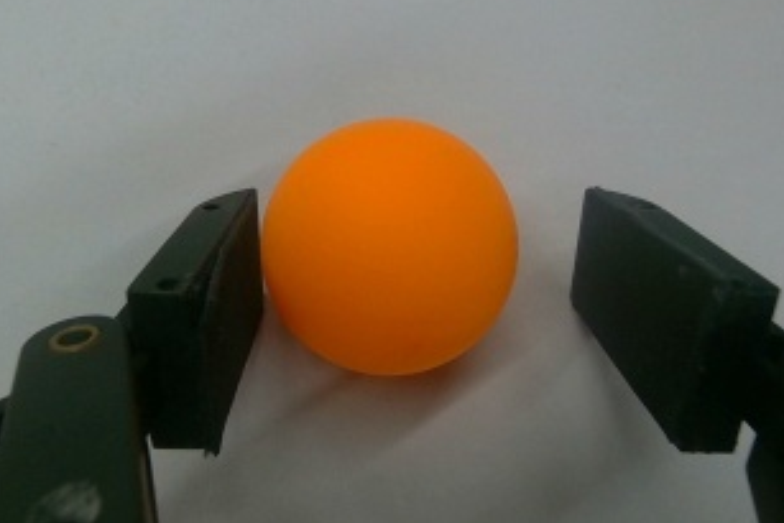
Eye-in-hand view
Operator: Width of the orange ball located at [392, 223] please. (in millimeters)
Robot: 37 millimeters
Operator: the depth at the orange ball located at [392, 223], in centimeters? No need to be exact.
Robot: 8 centimeters
